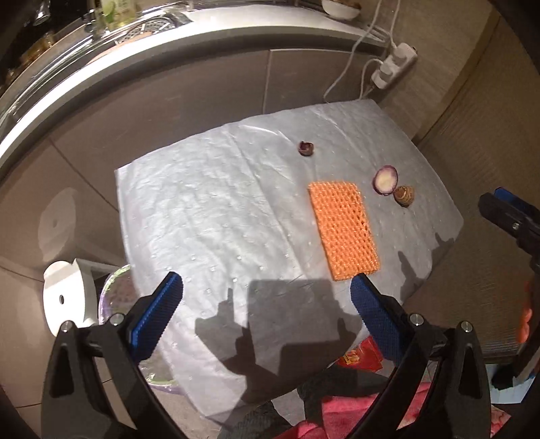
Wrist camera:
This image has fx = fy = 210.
Q1. Please give distance of the lined trash bin at pixel (113, 297) from point (253, 61). Report lengths in cm.
A1. 58 centimetres

Q2. I'm trying to tell which is farther from the camera, point (442, 252) or the lined trash bin at pixel (113, 297).
A2. the lined trash bin at pixel (113, 297)

Q3. how far behind point (166, 300), depth-wise, is the power strip at pixel (393, 69) (cm)?
A3. 26 centimetres

Q4. distance camera the small dark peel scrap at pixel (305, 148)
Report lengths in cm.
A4. 31 centimetres

